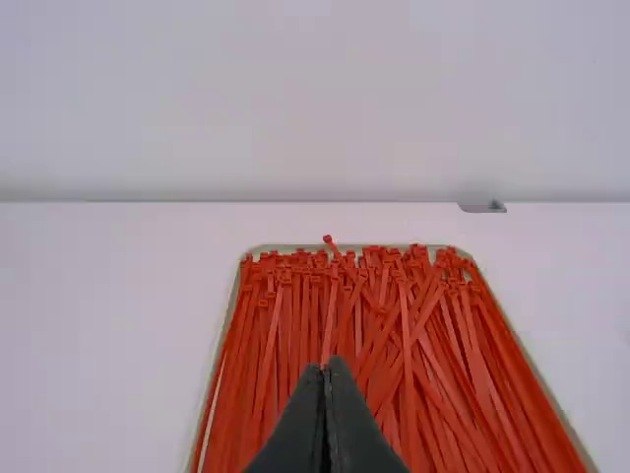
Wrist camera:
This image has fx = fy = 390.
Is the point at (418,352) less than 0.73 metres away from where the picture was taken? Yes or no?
yes
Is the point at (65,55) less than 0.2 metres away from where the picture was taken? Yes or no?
no
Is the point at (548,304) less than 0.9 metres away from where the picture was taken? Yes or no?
yes
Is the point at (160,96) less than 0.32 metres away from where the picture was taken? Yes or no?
no
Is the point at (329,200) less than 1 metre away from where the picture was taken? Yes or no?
yes
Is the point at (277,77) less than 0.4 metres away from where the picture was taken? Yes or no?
no
